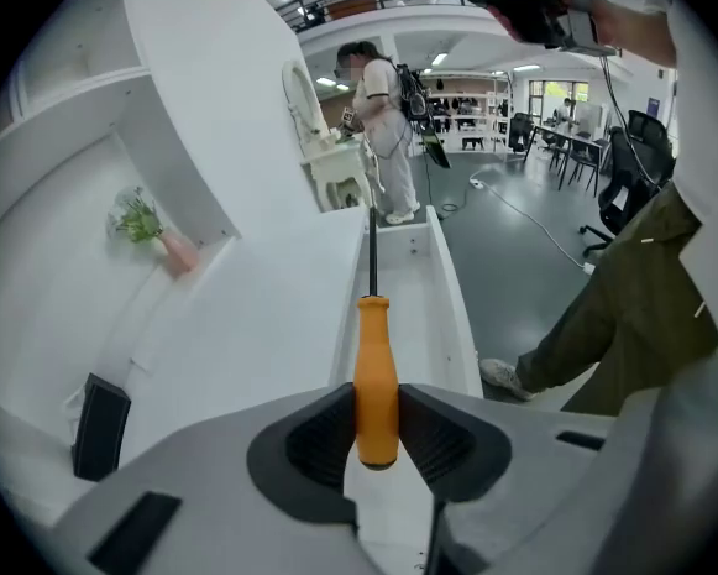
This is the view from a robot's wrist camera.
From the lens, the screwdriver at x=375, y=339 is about 10.9 cm away.
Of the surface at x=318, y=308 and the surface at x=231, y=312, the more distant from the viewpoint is the surface at x=231, y=312.
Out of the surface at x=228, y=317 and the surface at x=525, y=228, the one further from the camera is the surface at x=525, y=228.
